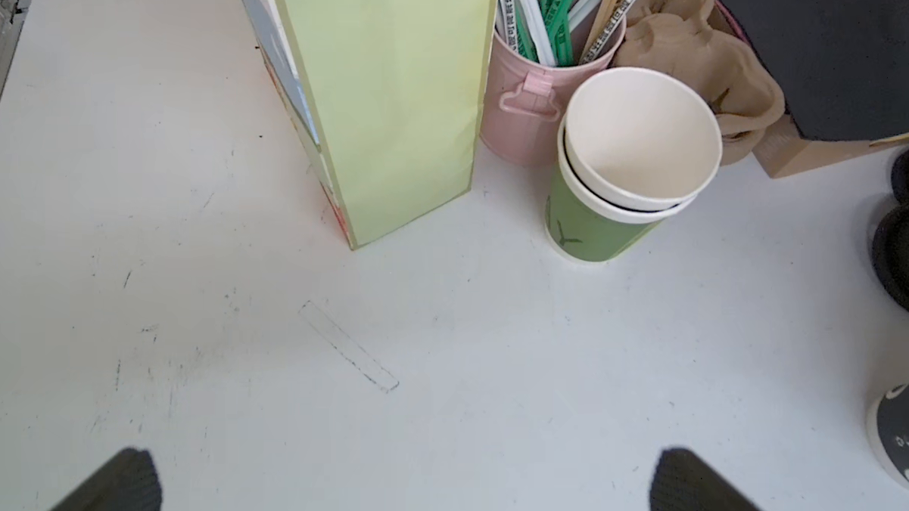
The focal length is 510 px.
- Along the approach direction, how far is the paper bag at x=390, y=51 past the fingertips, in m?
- approx. 0.190 m
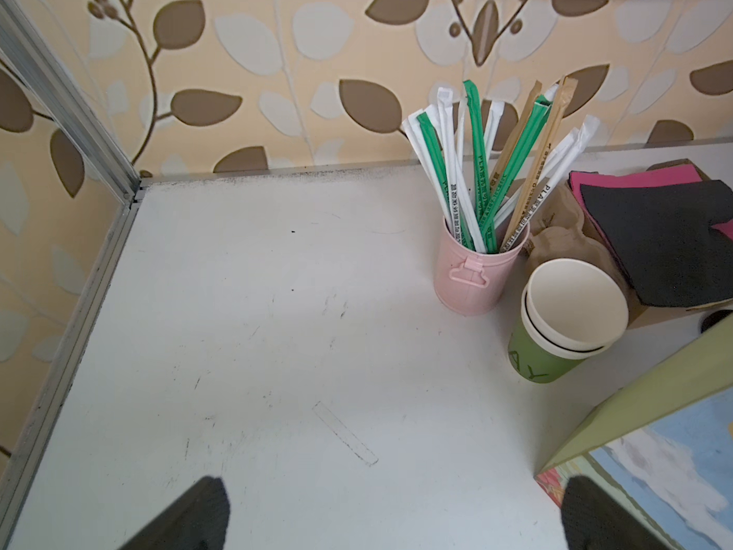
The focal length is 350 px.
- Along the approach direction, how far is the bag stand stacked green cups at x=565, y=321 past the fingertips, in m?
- approx. 0.211 m
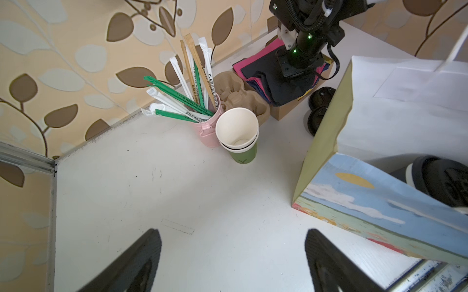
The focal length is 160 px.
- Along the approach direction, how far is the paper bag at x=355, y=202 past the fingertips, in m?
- approx. 0.076 m
